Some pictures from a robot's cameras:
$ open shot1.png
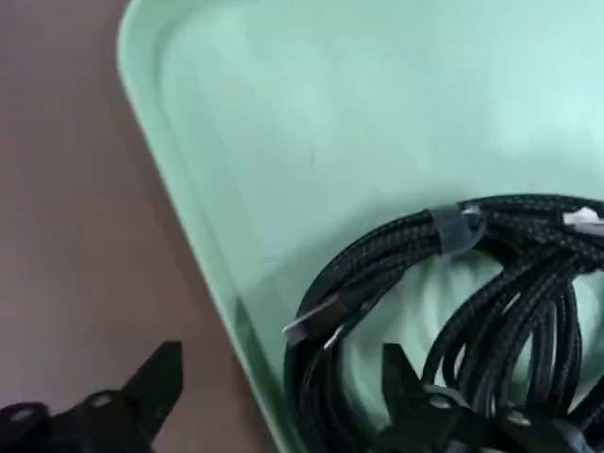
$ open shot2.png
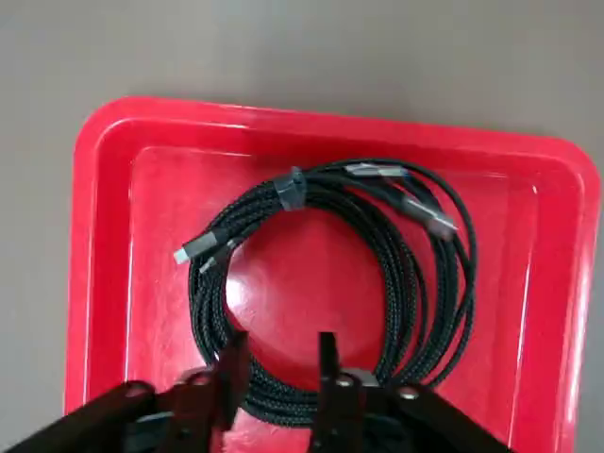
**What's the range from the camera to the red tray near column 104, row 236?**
8.9 inches

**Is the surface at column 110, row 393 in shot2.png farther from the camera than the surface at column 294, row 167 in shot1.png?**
no

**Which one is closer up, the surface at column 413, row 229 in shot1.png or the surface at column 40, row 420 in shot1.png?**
the surface at column 40, row 420 in shot1.png

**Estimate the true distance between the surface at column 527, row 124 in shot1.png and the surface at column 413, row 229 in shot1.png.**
3.2 inches

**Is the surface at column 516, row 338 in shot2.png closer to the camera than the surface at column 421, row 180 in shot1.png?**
no

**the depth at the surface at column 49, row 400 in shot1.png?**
7.1 inches

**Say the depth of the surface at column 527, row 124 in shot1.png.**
6.8 inches

